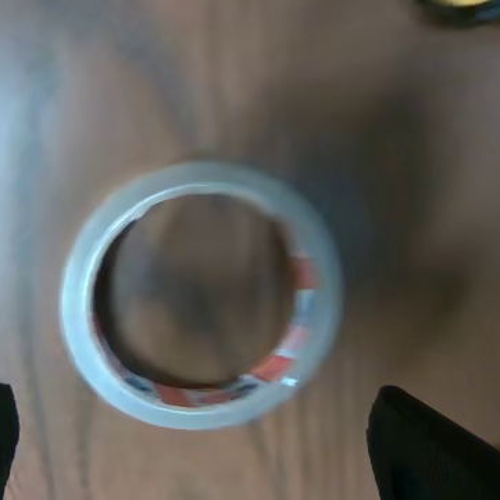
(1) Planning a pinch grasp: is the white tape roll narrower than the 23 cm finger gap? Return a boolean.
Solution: true
